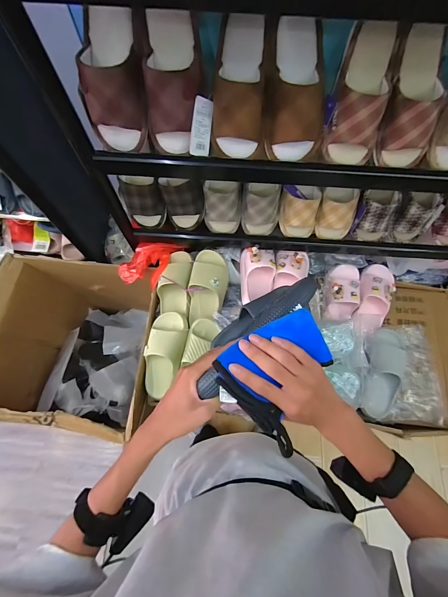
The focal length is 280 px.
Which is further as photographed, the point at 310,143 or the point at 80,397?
the point at 80,397

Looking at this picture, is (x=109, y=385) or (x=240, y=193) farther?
(x=109, y=385)

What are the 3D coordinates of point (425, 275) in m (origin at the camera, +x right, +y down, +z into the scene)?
(0.691, -0.079, 0.953)

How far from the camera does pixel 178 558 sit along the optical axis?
27.7 centimetres

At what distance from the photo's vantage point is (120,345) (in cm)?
116.9

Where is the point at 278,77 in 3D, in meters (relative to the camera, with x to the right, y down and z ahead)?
(0.092, -0.371, 0.467)

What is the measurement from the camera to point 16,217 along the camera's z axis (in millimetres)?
824

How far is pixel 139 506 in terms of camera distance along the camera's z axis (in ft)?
1.286

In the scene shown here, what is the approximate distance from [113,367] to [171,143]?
0.855 meters

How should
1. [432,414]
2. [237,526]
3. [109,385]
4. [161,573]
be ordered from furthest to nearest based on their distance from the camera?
[109,385] > [432,414] > [237,526] > [161,573]

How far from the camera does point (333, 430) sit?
1.299ft

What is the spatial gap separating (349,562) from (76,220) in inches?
38.33

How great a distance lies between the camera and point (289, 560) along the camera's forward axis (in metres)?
0.267

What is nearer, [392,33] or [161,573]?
[161,573]

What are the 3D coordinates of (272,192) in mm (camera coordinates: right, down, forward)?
(124, -270, 710)

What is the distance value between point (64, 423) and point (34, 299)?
0.873 meters

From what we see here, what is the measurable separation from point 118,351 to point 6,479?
109.8 cm

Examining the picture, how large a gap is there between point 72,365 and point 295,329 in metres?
1.091

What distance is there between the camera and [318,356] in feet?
1.227

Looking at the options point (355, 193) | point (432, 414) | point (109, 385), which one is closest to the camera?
point (355, 193)

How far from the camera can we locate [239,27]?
1.544 feet

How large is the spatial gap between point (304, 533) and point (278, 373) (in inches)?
6.96

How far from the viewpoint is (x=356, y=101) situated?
46.1 centimetres
